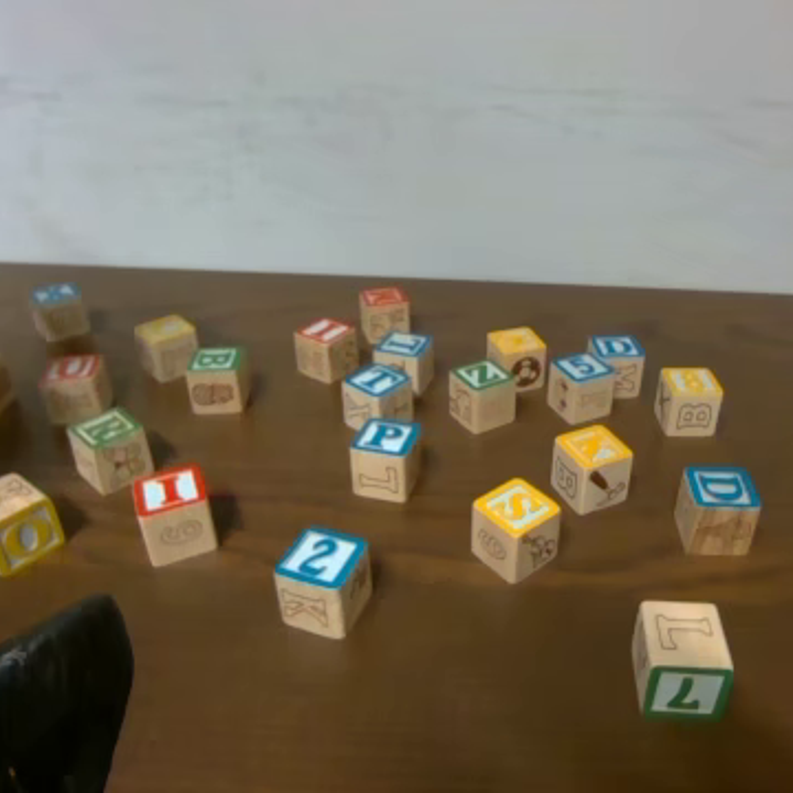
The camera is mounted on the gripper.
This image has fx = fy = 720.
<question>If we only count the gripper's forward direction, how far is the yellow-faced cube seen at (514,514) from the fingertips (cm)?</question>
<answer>19 centimeters</answer>
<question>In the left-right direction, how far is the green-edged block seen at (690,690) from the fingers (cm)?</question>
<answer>7 centimeters right</answer>
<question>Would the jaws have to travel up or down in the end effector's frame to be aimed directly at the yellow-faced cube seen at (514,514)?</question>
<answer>down</answer>
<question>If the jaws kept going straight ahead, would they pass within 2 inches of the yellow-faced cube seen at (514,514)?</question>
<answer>no</answer>
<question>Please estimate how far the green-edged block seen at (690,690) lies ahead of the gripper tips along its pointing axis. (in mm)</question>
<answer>116 millimeters</answer>
